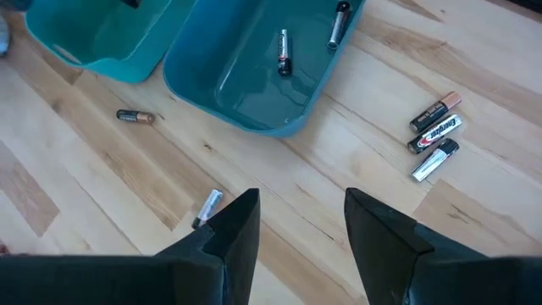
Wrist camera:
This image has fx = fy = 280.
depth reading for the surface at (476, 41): 271 mm
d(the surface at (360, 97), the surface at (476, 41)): 123 mm
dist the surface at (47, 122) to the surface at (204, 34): 287 mm
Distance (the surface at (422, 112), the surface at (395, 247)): 245 mm
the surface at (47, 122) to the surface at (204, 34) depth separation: 105 mm
